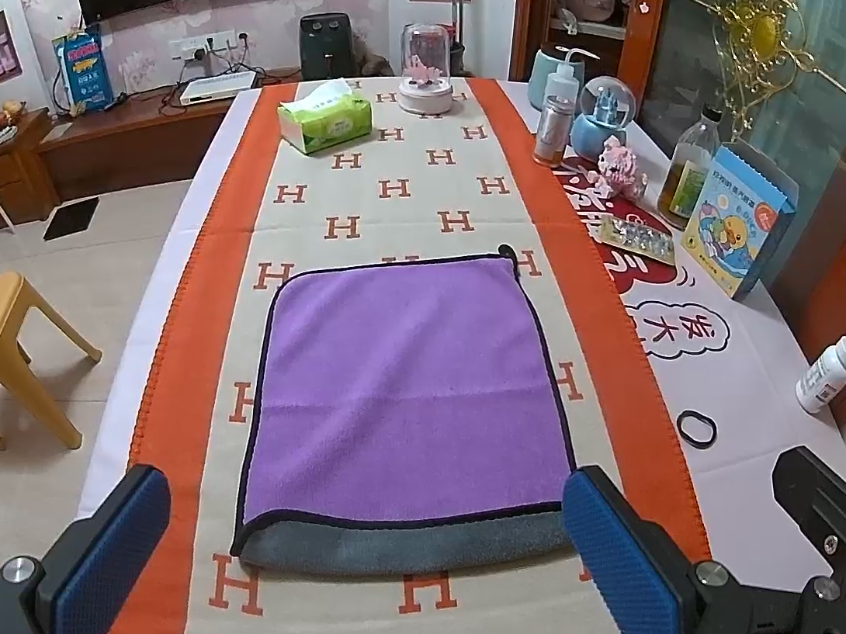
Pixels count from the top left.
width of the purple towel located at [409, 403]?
The purple towel located at [409, 403] has a width of 0.291 m.
